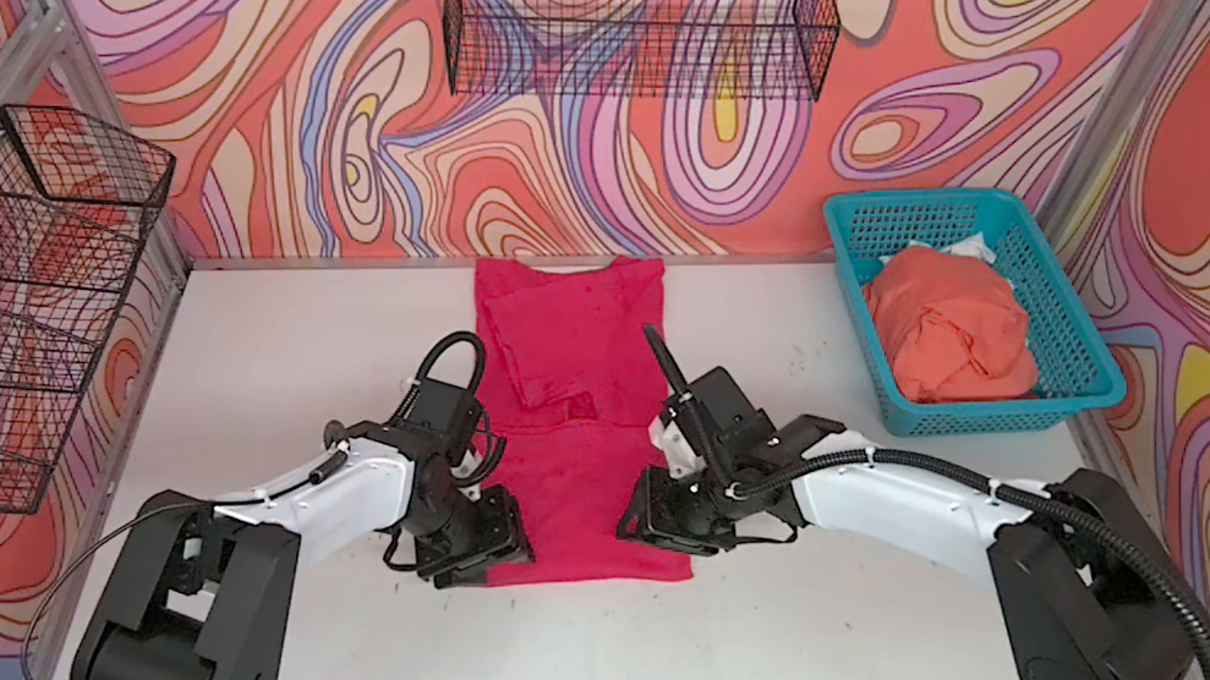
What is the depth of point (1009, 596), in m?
0.503
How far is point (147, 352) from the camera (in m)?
1.193
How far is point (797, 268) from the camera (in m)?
1.247
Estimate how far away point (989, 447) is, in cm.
103.2
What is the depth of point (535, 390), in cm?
108.4
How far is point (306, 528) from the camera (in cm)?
54.9
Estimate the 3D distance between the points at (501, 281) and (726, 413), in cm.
52.9
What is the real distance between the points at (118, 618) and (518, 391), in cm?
62.6
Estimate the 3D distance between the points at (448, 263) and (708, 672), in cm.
67.3
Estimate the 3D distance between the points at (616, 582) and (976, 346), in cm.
51.5
